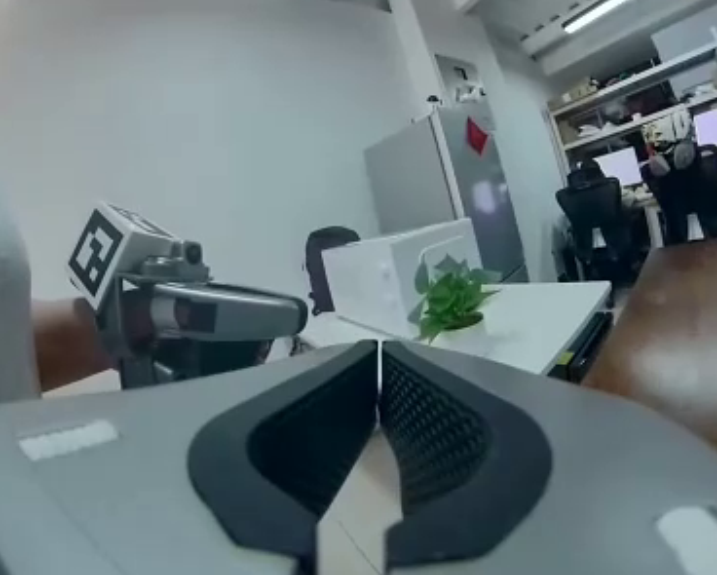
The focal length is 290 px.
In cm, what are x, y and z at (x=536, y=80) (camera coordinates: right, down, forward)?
(214.8, -233.9, 255.3)

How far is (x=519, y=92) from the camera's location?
233.7 centimetres

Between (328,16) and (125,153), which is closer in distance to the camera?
(125,153)

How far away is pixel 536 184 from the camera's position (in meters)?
2.31

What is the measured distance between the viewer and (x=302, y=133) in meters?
1.43

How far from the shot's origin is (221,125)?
1.24m

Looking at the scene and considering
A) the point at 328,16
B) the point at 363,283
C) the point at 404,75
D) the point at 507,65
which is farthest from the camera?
the point at 507,65

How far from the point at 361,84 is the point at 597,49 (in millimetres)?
3079

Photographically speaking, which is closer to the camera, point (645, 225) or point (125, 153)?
point (125, 153)

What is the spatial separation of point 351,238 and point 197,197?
0.74 m

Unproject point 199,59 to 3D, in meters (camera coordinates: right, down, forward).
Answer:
(-0.874, -1.122, 1.145)

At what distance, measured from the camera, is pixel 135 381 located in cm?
19.6

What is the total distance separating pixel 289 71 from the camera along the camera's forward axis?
1.36 m

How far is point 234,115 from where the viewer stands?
1.26m

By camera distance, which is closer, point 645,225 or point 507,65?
point 645,225

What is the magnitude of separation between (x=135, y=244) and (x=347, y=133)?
1.60 meters

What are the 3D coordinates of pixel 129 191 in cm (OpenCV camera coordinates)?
(-103.3, -36.0, 110.4)

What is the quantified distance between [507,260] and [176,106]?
1.80 m

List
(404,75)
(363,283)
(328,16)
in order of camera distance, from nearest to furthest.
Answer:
1. (363,283)
2. (328,16)
3. (404,75)

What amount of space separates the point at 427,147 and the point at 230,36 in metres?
1.29

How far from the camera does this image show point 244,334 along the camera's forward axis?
0.20m

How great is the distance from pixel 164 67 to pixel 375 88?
1.26m

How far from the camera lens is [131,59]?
997 mm
